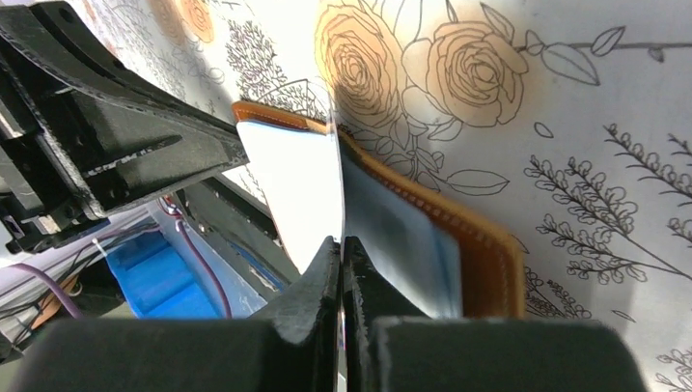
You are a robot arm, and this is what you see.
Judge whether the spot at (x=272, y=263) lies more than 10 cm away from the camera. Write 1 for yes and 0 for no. 1
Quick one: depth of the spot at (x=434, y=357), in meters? 0.032 m
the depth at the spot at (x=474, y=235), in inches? 4.6 in
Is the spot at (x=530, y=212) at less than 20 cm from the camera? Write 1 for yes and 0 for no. 1
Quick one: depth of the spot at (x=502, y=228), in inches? 4.6 in
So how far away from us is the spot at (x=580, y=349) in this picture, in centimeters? 3.2 cm
